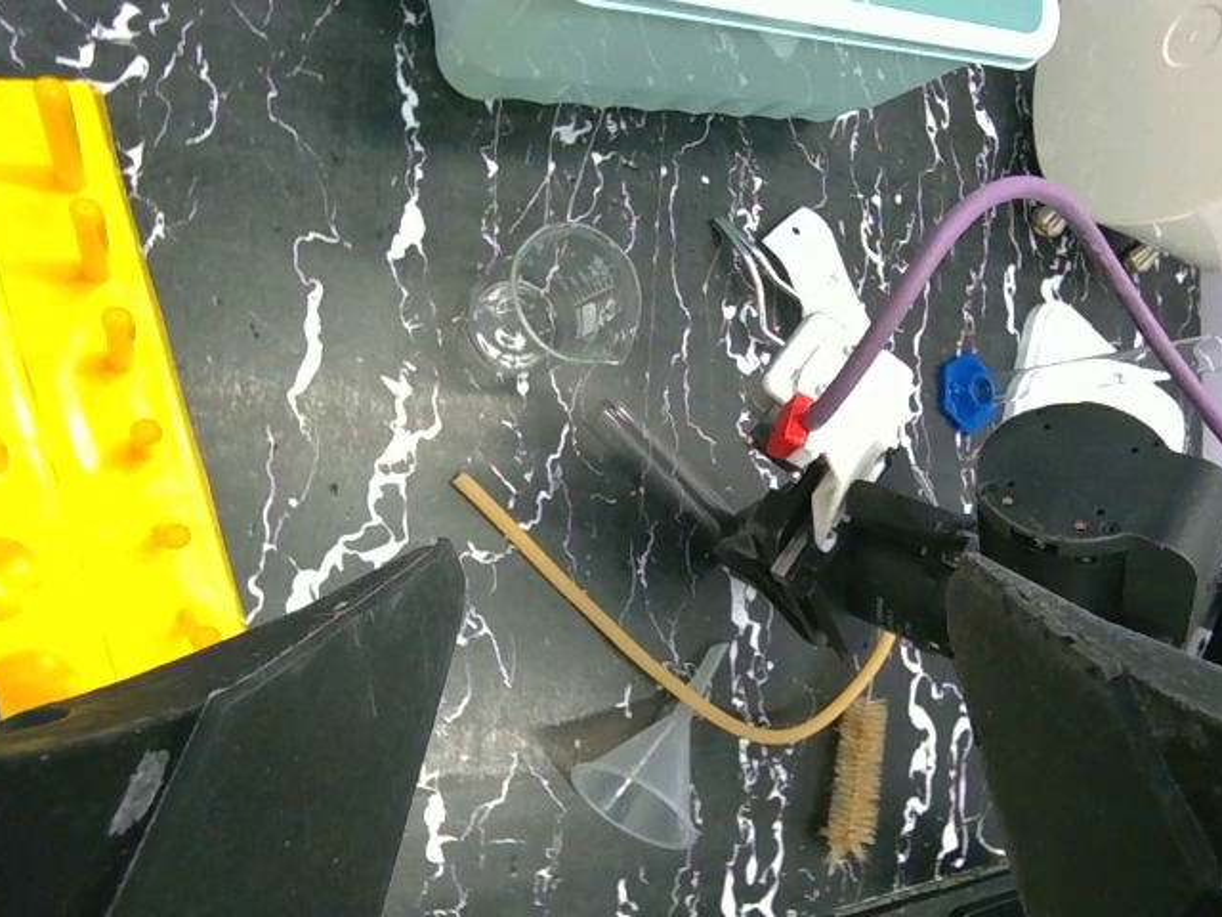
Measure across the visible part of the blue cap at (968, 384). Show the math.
Real size ~ 5.4 cm
Edges: (968, 354), (968, 432)
Apparent size = 432 - 354 = 78 px
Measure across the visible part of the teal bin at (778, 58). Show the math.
Real size ~ 27.6 cm
Edges: (438, 60), (1035, 60)
Apparent size = 1035 - 438 = 597 px
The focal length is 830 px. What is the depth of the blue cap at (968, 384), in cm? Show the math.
Distance from the camera = focal length * real size / apparent size = 830 * 5.4 / 78 = 57.5 cm
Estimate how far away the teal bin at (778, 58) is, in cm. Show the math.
Distance from the camera = focal length * real size / apparent size = 830 * 27.6 / 597 = 38.4 cm
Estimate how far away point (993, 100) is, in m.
0.61
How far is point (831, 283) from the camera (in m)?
0.49
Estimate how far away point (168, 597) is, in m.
0.29
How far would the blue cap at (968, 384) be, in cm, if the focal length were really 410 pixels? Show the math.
Distance from the camera = focal length * real size / apparent size = 410 * 5.4 / 78 = 28.4 cm
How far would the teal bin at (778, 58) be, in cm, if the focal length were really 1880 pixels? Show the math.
Distance from the camera = focal length * real size / apparent size = 1880 * 27.6 / 597 = 86.9 cm
